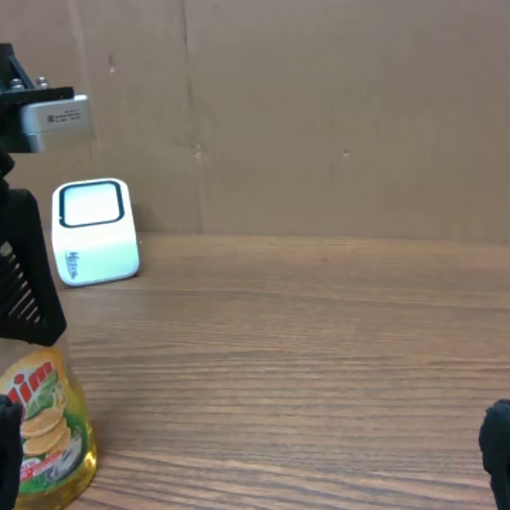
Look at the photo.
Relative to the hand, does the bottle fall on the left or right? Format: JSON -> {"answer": "left"}
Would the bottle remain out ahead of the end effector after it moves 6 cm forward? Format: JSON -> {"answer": true}
